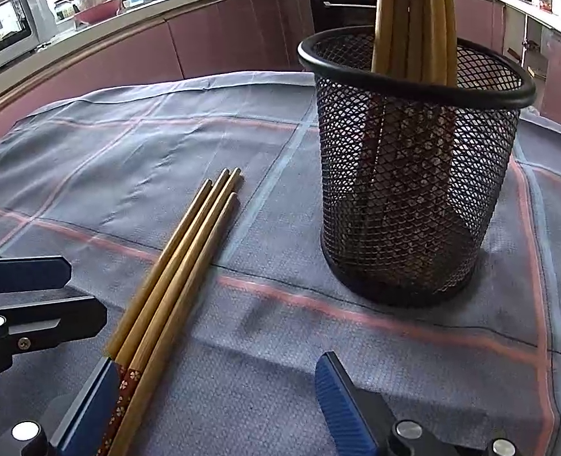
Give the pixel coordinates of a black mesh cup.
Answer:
(414,175)

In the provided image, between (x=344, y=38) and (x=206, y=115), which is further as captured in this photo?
(x=206, y=115)

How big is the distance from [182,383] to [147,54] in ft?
3.519

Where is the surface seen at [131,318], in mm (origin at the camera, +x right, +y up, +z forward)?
(-66, -40, 143)

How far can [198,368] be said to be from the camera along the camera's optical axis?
0.129 metres

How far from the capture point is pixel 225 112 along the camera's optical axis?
11.61 inches

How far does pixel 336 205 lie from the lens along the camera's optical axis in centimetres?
14.1

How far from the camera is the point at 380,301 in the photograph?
0.146 meters

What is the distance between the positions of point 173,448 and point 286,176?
165 mm

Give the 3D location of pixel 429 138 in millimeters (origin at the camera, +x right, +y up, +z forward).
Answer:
(44, 27, 95)

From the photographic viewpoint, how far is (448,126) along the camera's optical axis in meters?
0.091

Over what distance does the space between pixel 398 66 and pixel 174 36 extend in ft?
3.767

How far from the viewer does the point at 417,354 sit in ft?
0.412

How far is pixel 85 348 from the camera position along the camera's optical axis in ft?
0.451

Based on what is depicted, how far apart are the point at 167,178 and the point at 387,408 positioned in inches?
7.86

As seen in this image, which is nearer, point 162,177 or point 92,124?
point 162,177

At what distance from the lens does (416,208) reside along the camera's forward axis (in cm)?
11.5
